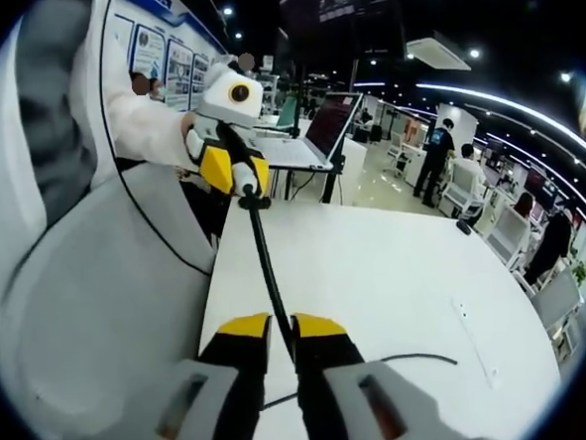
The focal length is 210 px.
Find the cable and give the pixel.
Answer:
[266, 261]

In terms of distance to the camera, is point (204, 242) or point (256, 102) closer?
point (256, 102)

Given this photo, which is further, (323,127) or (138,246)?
(323,127)

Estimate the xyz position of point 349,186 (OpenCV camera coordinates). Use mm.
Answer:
(609, -363, 2180)

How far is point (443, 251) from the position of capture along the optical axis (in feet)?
1.95

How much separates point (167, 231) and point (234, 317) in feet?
0.61

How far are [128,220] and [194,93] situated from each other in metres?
3.84

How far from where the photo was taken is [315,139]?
73.3 centimetres

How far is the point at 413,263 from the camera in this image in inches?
20.37

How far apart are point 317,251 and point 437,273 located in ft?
1.22

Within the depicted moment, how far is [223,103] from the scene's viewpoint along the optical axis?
7.94 inches

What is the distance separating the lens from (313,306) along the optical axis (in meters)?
0.37

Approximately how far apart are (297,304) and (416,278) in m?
0.33

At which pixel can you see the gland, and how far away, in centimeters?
(252, 197), 15.6 centimeters

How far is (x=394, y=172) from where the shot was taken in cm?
438.8

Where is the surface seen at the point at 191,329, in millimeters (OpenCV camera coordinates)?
(-174, 190, 298)

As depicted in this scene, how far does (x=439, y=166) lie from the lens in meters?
2.83

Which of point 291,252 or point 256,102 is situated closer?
point 256,102

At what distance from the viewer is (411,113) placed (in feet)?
15.95
